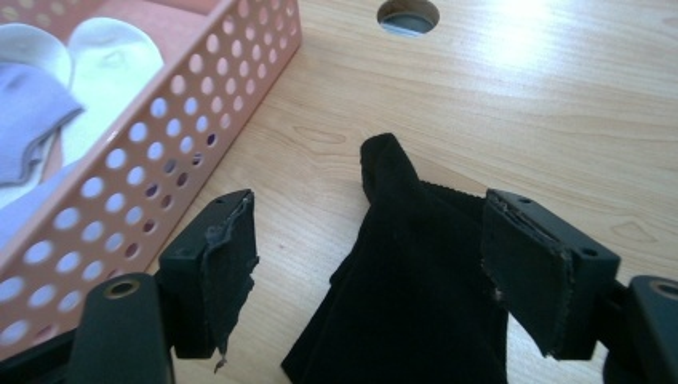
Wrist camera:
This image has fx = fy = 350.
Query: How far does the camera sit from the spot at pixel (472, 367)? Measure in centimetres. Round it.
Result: 15 cm.
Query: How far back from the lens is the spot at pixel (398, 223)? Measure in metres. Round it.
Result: 0.19 m.
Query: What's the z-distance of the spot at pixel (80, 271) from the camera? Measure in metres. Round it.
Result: 0.15 m.
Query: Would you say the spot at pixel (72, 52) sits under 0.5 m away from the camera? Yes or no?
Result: Yes.
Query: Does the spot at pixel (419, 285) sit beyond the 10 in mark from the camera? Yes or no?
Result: No.
